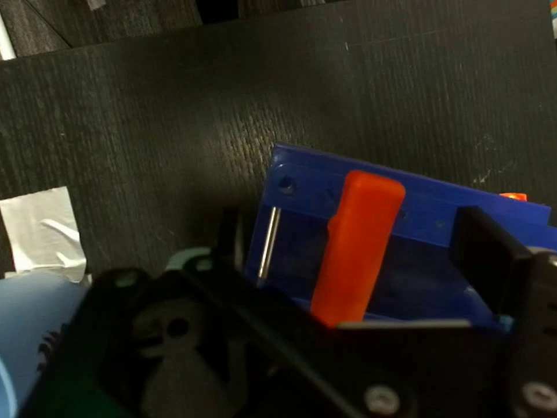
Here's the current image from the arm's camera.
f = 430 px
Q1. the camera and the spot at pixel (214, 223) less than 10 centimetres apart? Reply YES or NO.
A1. NO

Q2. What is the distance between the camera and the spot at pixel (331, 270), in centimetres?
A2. Roughly 18.5 centimetres

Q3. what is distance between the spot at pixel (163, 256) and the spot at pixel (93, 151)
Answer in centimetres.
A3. Roughly 9.6 centimetres

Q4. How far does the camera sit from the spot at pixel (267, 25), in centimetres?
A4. Roughly 32.3 centimetres

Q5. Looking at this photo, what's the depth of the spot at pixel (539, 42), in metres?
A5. Roughly 0.334 metres

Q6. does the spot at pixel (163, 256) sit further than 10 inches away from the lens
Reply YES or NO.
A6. YES

